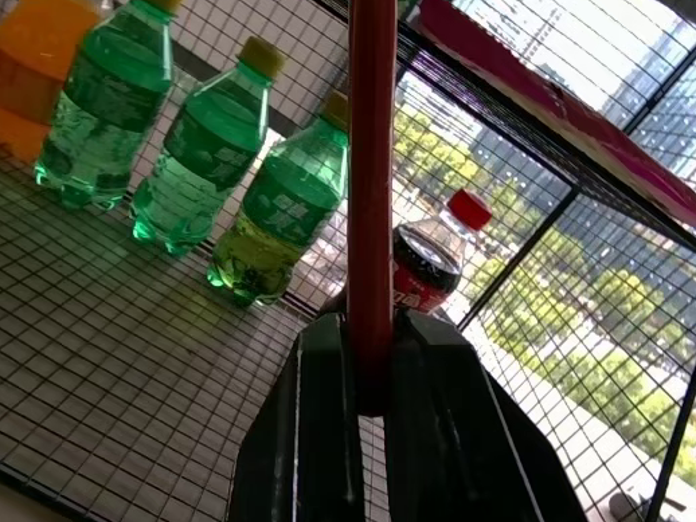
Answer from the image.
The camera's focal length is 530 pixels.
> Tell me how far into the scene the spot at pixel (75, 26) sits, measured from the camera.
I'd say 32.5 centimeters.
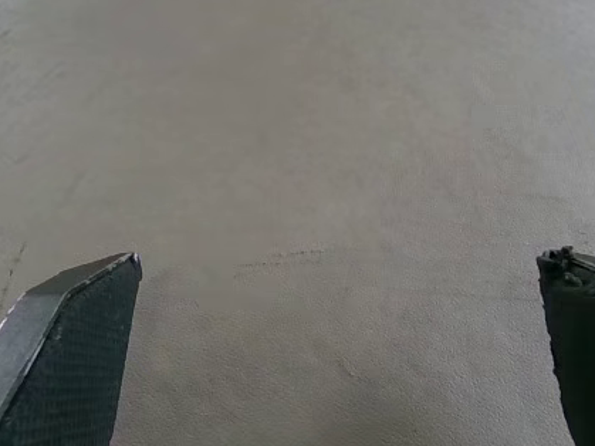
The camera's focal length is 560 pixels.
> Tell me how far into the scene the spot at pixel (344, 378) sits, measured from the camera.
I'd say 10.5 centimeters.
